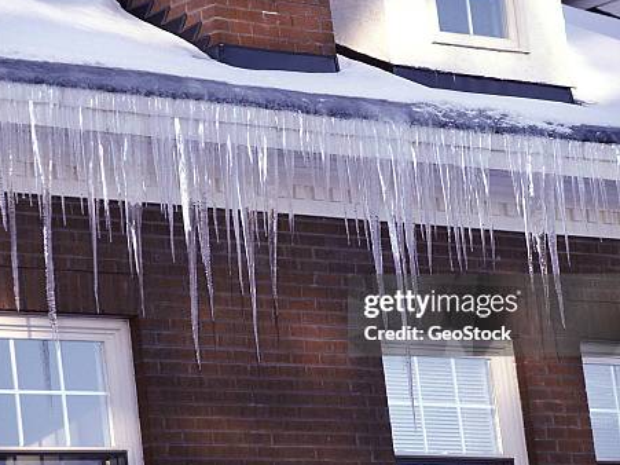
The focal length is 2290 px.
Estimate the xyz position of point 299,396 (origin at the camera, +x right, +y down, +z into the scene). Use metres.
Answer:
(-0.06, 0.91, 12.70)

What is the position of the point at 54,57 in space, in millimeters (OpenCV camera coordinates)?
(-1337, -917, 11968)

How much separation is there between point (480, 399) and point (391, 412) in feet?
2.36

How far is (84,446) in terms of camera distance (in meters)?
12.0

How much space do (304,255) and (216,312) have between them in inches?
29.7

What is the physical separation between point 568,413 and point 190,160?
321 cm

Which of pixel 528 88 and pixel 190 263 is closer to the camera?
pixel 190 263

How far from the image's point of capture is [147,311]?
40.4 ft

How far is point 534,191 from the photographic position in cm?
1350

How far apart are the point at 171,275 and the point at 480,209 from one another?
212 centimetres

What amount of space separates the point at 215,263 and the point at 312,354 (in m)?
0.79

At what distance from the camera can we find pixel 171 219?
40.0 feet

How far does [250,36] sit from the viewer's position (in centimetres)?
1353

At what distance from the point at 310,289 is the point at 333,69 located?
1.55 meters

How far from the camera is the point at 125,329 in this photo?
1232 cm

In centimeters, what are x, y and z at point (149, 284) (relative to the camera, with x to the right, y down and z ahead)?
(-87, 28, 1235)

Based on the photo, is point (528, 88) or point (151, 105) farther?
point (528, 88)

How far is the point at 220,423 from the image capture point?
12.3m

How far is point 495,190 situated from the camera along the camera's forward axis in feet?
44.7

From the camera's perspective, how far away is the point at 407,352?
1348cm
